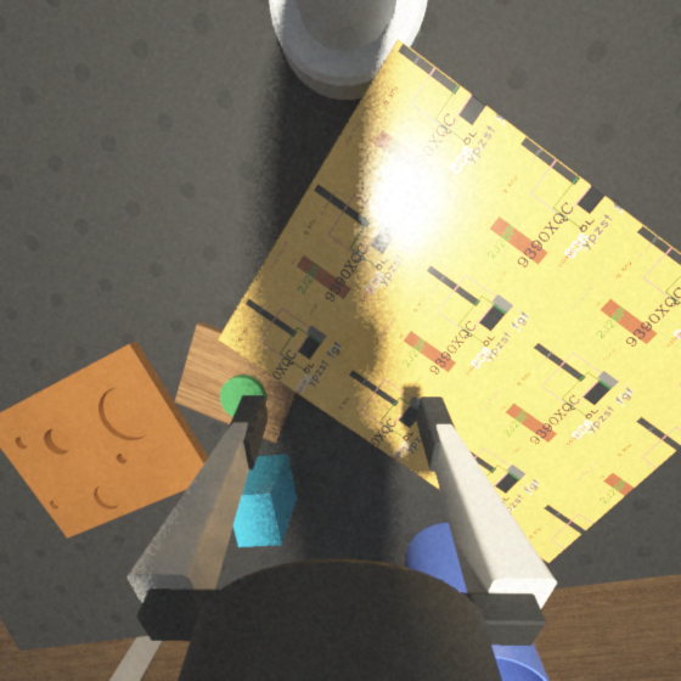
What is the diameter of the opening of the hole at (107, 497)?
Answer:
0.025 m.
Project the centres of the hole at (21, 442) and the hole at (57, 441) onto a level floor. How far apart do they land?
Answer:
0.035 m.
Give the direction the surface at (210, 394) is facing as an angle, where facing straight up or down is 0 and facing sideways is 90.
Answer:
0°.
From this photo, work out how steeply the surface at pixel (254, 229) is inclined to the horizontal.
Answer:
0°.
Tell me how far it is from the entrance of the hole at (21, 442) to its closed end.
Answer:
0.005 m.
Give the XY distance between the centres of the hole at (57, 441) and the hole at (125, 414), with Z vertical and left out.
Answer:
0.074 m.
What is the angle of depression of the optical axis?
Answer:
76°.
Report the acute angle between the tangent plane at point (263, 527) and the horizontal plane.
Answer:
0°.
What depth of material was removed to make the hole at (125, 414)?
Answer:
0.005 m.
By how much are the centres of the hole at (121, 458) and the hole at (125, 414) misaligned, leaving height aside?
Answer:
0.043 m.
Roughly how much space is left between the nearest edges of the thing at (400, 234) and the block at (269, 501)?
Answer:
0.076 m.
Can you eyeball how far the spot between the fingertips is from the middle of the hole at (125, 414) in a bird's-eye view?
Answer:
0.197 m.
